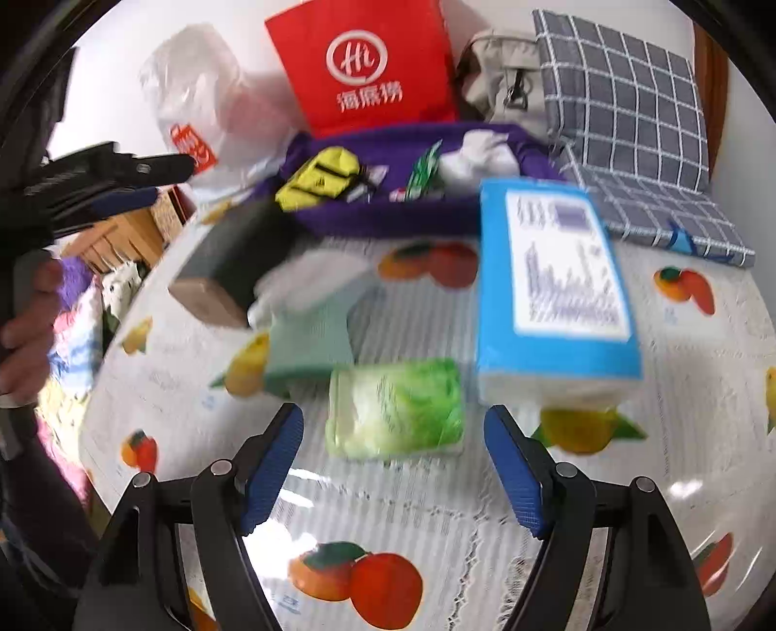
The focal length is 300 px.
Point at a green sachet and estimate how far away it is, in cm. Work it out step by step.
Position in the image: (389, 410)
Endpoints: (329, 416), (461, 404)
Size in the image = √((461 − 329)² + (416 − 404)²) = 133 px
Real size ≈ 7.1 cm
Depth = focal length × real size / size in the image = 300 × 7.1 / 133 = 16.0 cm
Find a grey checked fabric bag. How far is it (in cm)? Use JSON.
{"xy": [612, 150], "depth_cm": 23.7}
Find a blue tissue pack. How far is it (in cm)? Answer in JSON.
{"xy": [556, 342], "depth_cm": 12.4}
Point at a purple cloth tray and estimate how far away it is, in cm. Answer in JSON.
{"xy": [397, 145], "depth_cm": 36.8}
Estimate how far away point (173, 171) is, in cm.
11.8
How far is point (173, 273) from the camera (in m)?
0.36
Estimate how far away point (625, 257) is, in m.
0.20
